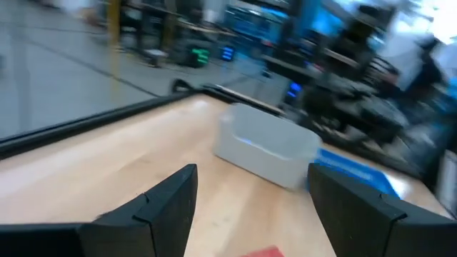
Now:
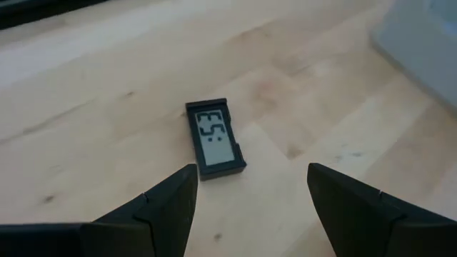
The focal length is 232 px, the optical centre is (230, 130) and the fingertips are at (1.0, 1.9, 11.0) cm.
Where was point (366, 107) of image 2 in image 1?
[223, 189]
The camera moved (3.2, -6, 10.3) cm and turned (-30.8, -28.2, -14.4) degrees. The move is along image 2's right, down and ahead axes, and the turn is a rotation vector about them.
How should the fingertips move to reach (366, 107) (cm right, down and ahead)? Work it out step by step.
Match in image 1: (223, 189)
Lens distortion: small
Without the rotation = (223, 189) rotated by (30.8, 28.2, 14.4) degrees = (348, 72)
Disparity in y = 72 − 107 = -35 px
Pixels from centre = 72 − 130 = -58 px
Depth = (focal length × move down − pixels from centre × move ahead) ÷ disparity = (232 × (-6) − (-58) × 10.3) ÷ (-35) = (-1392 − (-597.4)) ÷ (-35) = -794.6 ÷ (-35) = 22.7 cm
Right of the camera ≈ 13.5 cm
Down from the camera ≈ -2.3 cm
From the fingertips = (right, down, depth) − fingertips = (13.5, -2.3, 22.7) − (1.0, 1.9, 11.0) = (12.5, -4.2, 11.7) cm
Between the fingers? no
